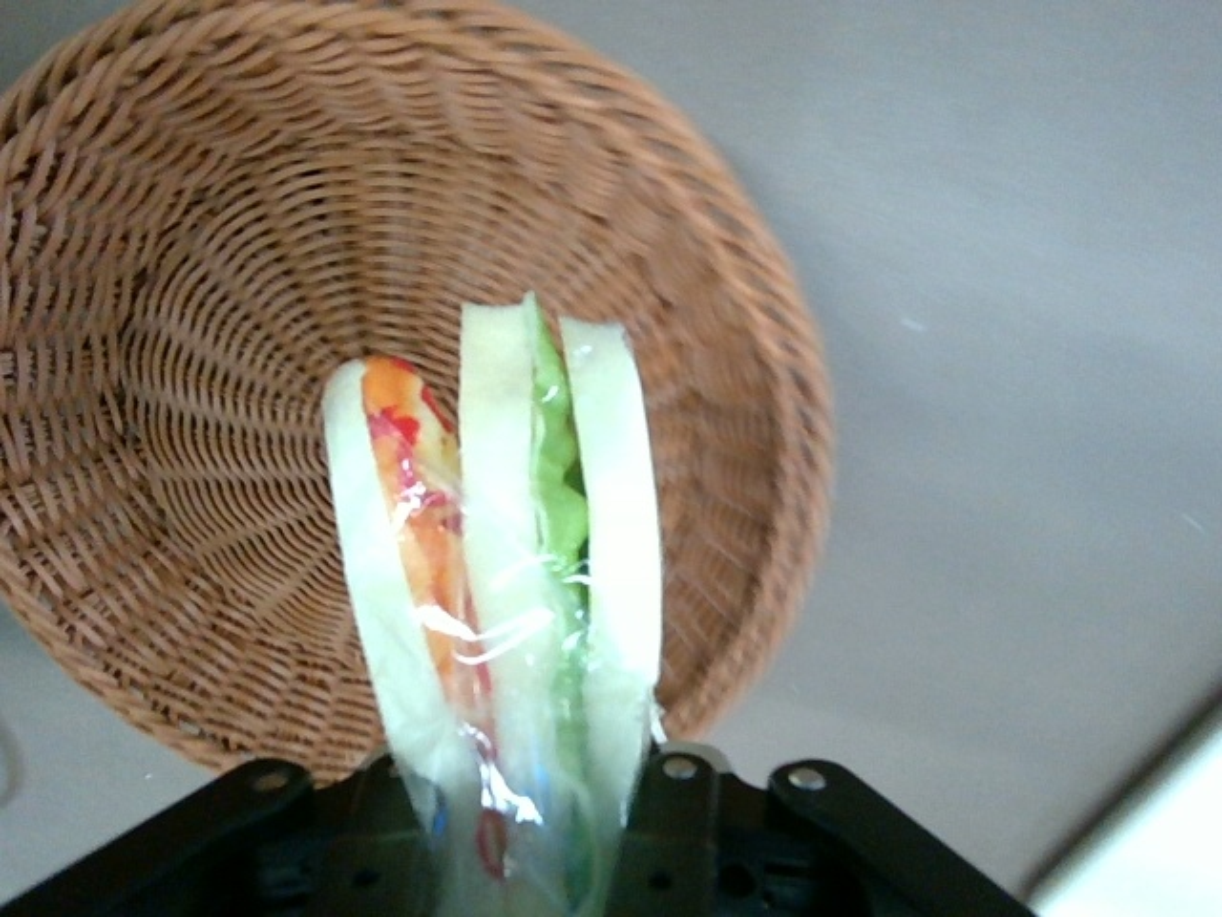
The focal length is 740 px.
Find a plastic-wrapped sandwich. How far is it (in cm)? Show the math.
Location: (503, 554)
Edge pixels: (360, 634), (659, 591)
Span in the image = sqrt((659 - 360)^2 + (634 - 591)^2) = 302 px
Actual span ≈ 4.5 cm
Depth = focal length * actual span / span in the image = 740 * 4.5 / 302 = 11.0 cm
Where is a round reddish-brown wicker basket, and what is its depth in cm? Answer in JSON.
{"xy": [256, 191], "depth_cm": 24.6}
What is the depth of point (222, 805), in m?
0.10
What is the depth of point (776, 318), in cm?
21.5
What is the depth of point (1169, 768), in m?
0.35
